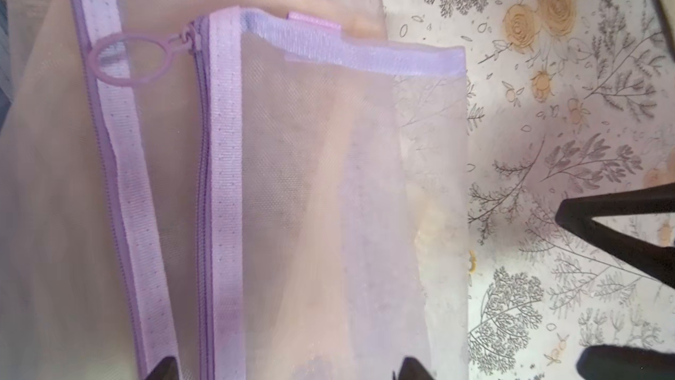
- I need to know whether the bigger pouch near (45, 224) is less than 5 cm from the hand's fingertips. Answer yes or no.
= no
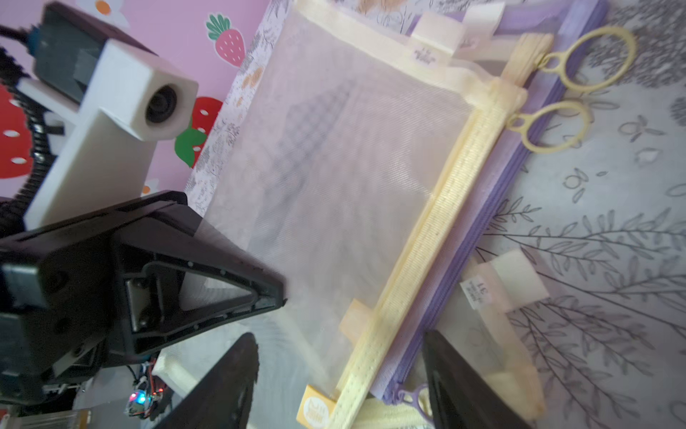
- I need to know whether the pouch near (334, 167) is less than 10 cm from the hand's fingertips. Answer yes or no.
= yes
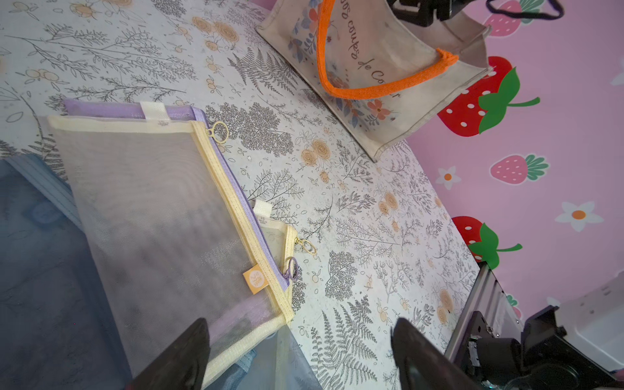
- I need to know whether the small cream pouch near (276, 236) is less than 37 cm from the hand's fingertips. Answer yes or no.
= yes
